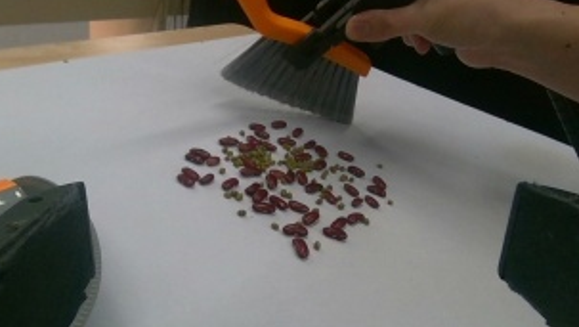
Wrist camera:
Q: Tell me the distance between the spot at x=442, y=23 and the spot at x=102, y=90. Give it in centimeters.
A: 29.9 cm
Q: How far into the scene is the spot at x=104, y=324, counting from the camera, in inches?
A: 7.3 in
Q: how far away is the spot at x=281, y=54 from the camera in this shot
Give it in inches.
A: 15.4 in
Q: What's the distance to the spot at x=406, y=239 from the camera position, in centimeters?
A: 30.1 cm
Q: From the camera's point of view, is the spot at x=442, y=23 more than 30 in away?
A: no
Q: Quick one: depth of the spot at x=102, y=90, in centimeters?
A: 38.3 cm
